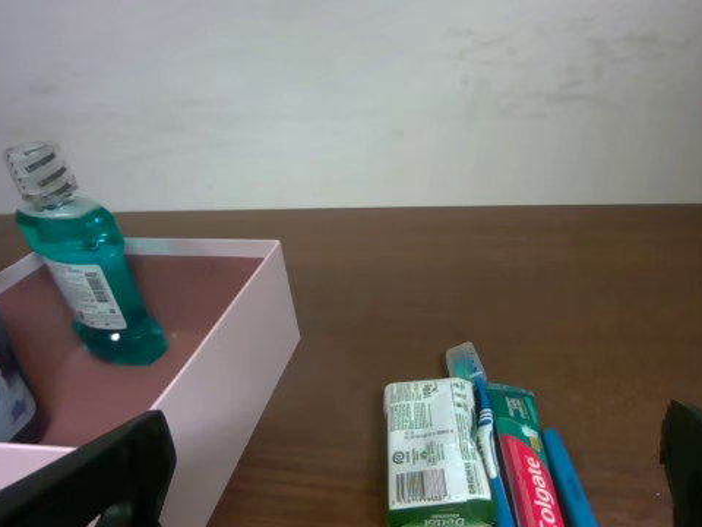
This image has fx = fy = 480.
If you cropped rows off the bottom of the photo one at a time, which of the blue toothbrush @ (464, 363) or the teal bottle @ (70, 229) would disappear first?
the blue toothbrush

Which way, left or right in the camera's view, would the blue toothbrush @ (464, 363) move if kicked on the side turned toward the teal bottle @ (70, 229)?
right

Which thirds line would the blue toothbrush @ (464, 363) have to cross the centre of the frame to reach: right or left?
left

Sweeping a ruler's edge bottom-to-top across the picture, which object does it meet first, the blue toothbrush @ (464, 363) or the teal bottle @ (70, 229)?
the blue toothbrush

